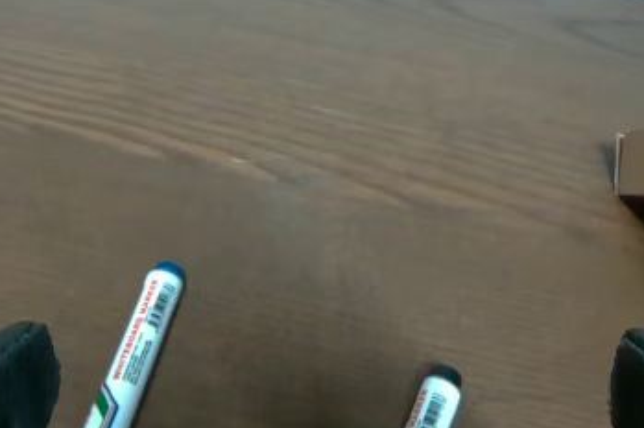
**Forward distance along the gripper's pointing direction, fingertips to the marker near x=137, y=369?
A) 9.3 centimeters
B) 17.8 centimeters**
A

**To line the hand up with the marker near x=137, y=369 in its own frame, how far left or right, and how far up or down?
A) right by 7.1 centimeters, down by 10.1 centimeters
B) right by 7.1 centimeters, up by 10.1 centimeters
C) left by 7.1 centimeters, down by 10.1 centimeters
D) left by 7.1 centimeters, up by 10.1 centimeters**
C

